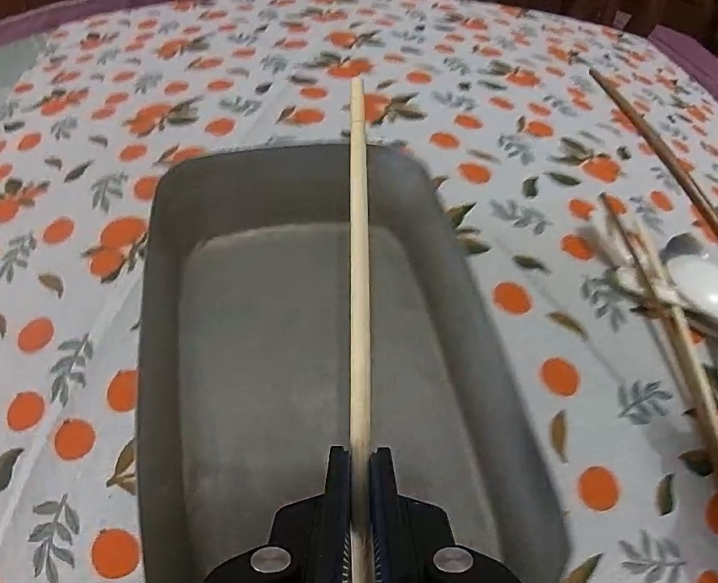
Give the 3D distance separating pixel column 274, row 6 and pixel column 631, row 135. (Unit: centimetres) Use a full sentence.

Measured point to point, pixel column 274, row 6 and pixel column 631, row 135 are 40.5 cm apart.

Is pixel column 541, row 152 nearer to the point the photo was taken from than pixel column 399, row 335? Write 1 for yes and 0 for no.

0

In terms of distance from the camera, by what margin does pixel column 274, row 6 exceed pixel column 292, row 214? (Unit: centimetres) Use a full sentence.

Relative to the camera, pixel column 274, row 6 is deeper than pixel column 292, row 214 by 24.7 cm.

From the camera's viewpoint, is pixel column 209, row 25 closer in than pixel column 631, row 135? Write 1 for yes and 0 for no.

0

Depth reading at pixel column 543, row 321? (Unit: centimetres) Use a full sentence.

From the look of it, pixel column 543, row 321 is 24.2 cm from the camera.

